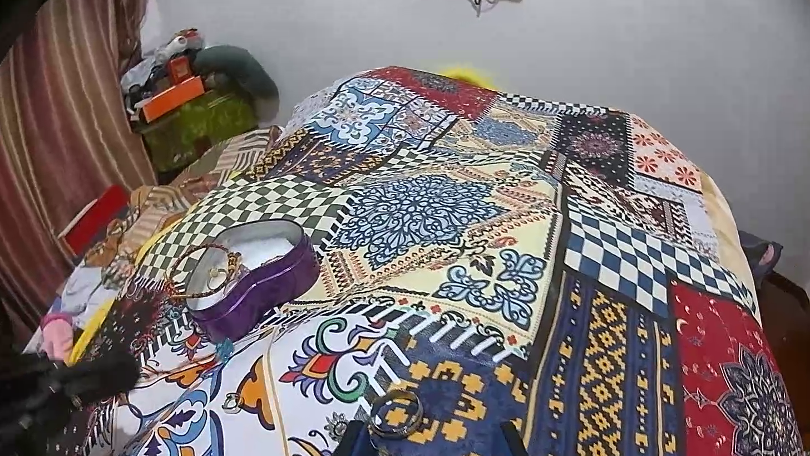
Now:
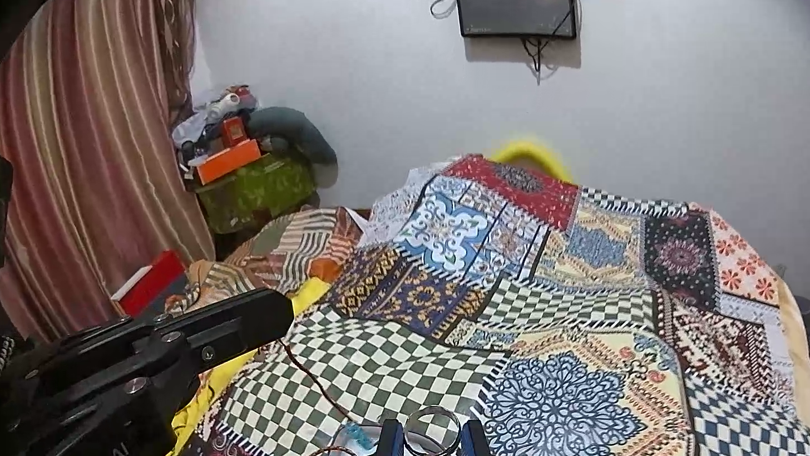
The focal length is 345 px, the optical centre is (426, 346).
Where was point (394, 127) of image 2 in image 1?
[335, 59]
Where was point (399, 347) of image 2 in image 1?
[291, 188]
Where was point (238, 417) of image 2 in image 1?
[149, 265]
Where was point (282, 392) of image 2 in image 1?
[186, 232]
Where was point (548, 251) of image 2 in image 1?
[452, 132]
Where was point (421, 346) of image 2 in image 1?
[311, 187]
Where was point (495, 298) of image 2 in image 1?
[391, 161]
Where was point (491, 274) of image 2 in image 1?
[391, 145]
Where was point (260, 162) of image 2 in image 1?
[204, 98]
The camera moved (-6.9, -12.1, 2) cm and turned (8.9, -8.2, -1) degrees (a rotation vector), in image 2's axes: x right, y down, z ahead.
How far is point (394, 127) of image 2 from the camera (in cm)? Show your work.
Same point in image 1: (335, 59)
Lens distortion: too large to triangulate
Estimated depth: about 124.3 cm
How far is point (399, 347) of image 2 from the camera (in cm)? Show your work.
Same point in image 1: (291, 188)
Lens distortion: too large to triangulate
Estimated depth: about 34.7 cm
